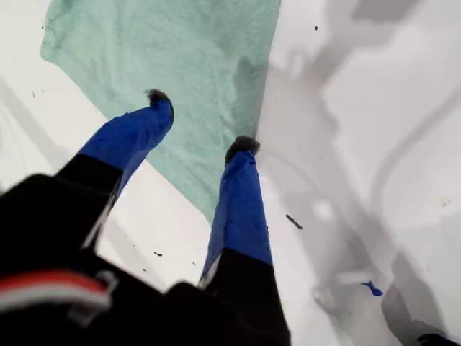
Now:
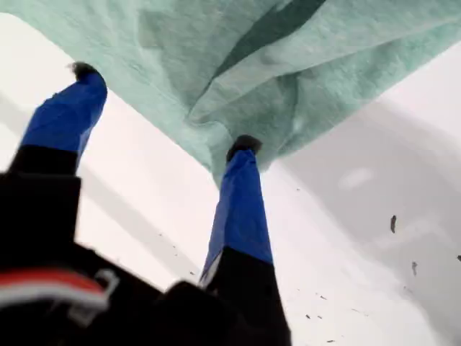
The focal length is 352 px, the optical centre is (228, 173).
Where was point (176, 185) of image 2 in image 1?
[136, 186]
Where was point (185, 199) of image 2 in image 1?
[141, 196]
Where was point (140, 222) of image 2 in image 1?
[112, 225]
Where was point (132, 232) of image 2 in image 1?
[106, 237]
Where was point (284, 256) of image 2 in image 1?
[198, 230]
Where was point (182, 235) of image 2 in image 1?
[138, 231]
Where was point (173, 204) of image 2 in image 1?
[134, 203]
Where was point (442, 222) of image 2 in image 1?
[274, 182]
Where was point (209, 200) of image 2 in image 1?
[155, 194]
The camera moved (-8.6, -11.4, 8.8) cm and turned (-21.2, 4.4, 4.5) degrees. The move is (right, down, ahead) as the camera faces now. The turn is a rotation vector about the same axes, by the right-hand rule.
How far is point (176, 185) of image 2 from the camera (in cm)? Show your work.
Match in image 1: (136, 186)
Lens distortion: small
Corrected for the turn = (136, 186) rotated by (21.2, -4.4, -4.5) degrees = (96, 59)
Shift in y = 59 - 185 = -126 px
Pixels from centre = 59 - 173 = -114 px
Depth = (focal length × move down - pixels from centre × move ahead) / shift = (352 × (-11.4) - (-114) × 8.8) / (-126) = (-4012.8 - (-1003.2)) / (-126) = -3009.6 / (-126) = 23.9 cm
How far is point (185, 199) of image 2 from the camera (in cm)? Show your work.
Match in image 1: (141, 196)
Lens distortion: small
Corrected for the turn = (141, 196) rotated by (21.2, -4.4, -4.5) degrees = (104, 70)
Shift in y = 70 - 199 = -129 px
Pixels from centre = 70 - 173 = -103 px
Depth = (focal length × move down - pixels from centre × move ahead) / shift = (352 × (-11.4) - (-103) × 8.8) / (-129) = (-4012.8 - (-906.4)) / (-129) = -3106.4 / (-129) = 24.1 cm
